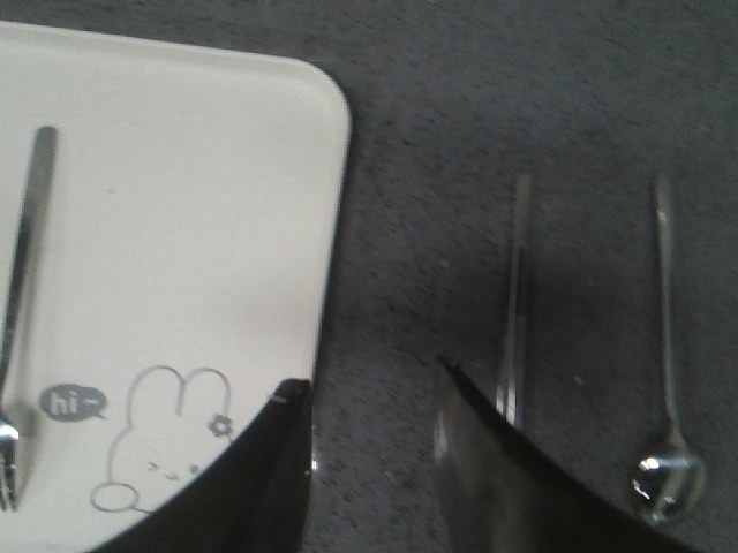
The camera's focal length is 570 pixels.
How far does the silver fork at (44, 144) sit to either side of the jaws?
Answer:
Roughly 0.164 m to the left for the silver fork at (44, 144).
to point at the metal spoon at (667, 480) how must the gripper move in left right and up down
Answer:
Jog 0.148 m to the right and 0.134 m down.
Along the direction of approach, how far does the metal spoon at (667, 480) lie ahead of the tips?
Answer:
Looks like 0.136 m.
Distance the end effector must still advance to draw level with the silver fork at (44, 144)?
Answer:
Still 0.189 m.
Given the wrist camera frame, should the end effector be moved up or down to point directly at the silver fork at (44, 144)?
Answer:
In the picture, up.
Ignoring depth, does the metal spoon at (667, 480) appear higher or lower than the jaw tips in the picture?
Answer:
The metal spoon at (667, 480) is lower in the picture.
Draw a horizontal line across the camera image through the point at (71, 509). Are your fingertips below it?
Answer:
No.
